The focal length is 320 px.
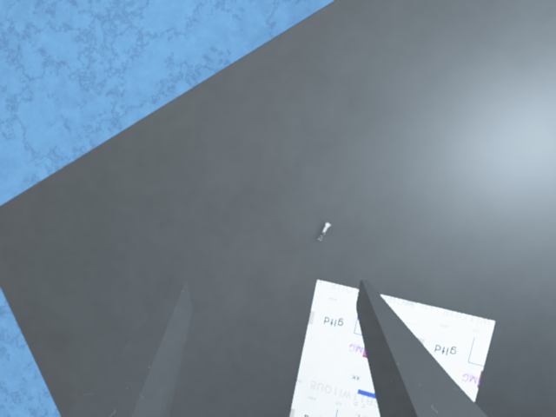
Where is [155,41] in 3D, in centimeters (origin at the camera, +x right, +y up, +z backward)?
(-54.0, 73.4, -138.9)

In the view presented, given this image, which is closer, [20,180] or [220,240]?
[220,240]

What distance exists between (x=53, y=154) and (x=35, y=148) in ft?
0.343

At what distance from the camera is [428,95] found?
36.9cm

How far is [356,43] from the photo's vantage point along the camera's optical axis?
37.9 cm

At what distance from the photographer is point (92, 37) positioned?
143.9 cm

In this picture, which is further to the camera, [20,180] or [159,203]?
[20,180]

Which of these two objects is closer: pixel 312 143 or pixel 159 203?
pixel 312 143

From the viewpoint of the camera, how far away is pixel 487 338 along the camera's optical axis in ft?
1.221

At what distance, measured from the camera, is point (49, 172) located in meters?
1.516

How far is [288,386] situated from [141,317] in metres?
0.225

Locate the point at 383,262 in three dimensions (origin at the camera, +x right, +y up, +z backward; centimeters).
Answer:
(12.9, -6.7, -38.8)

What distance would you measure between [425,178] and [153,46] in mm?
1420

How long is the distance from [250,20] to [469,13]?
115.7cm

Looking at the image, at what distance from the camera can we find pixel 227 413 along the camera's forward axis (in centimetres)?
43.4

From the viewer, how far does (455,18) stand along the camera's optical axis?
0.360 metres

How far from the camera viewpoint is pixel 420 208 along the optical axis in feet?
1.237
